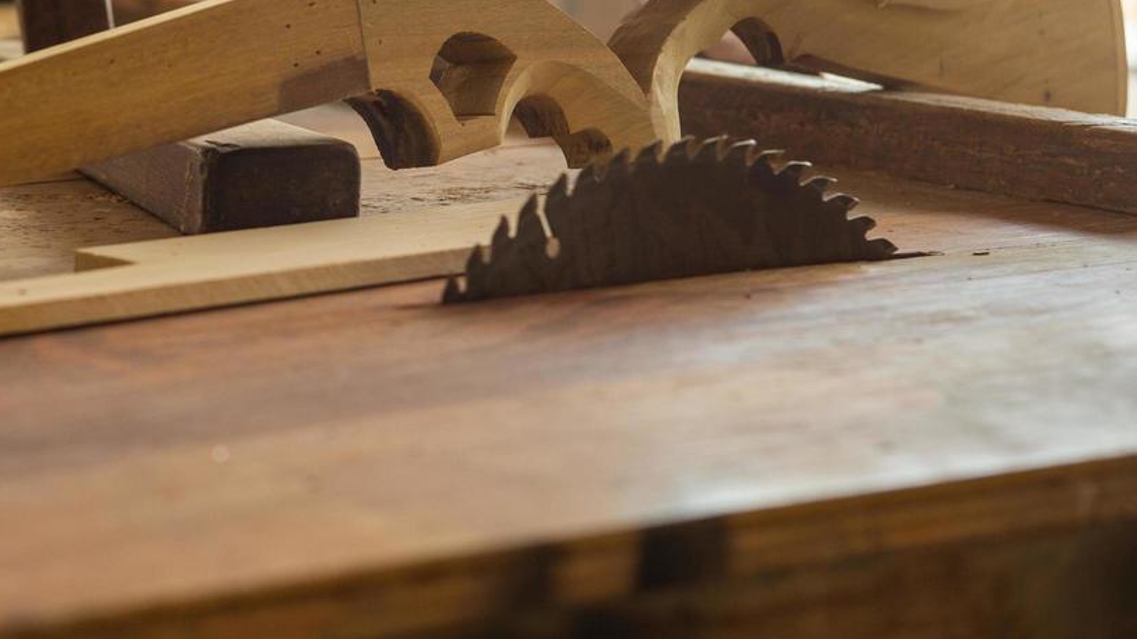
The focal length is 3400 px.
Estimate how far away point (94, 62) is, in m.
1.36
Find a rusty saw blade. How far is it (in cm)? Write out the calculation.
Pixel: (668, 221)
Opposite edges: (446, 286), (851, 197)
Size in pixels = √((851 - 446)² + (286 - 197)²) = 415 px
Physical size ≈ 16.9 cm
Depth = focal length · physical size / size in pixels = 3400 · 16.9 / 415 = 138.5 cm
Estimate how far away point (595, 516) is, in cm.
108.4
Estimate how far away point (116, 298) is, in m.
1.33
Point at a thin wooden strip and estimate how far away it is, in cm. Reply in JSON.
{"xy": [172, 280], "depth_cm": 134.3}
